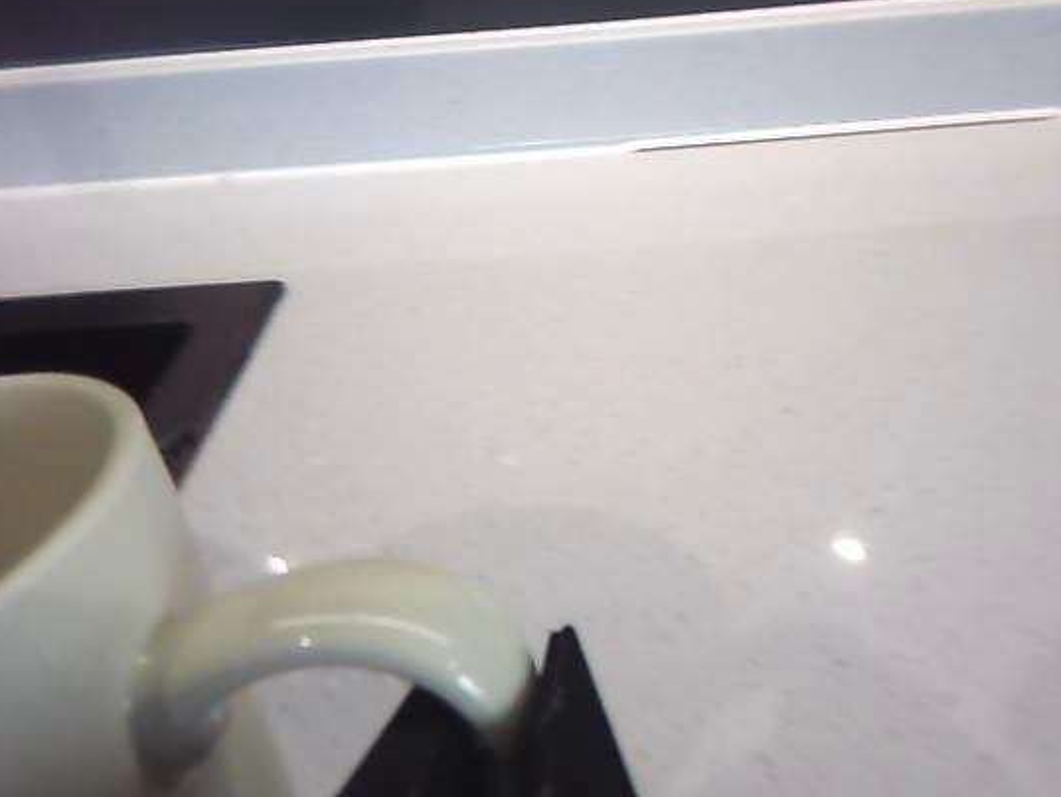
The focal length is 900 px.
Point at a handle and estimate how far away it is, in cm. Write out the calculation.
Position in the image: (334, 629)
Edges: (138, 685), (522, 642)
Size in pixels = √((522 - 138)² + (685 - 642)²) = 386 px
True size ≈ 3.7 cm
Distance from the camera = focal length · true size / size in pixels = 900 · 3.7 / 386 = 8.6 cm
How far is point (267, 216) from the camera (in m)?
0.406
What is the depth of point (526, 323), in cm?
31.4
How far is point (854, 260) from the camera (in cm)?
32.9
